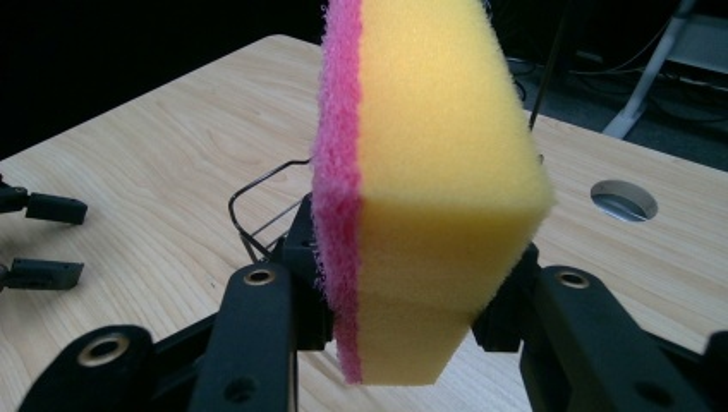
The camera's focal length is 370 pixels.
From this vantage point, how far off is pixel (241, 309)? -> 6 cm
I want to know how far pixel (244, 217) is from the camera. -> 33 cm
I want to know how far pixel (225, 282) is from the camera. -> 28 cm
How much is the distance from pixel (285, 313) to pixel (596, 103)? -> 183 cm
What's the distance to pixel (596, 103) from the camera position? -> 154 cm
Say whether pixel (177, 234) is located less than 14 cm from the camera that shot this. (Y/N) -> N
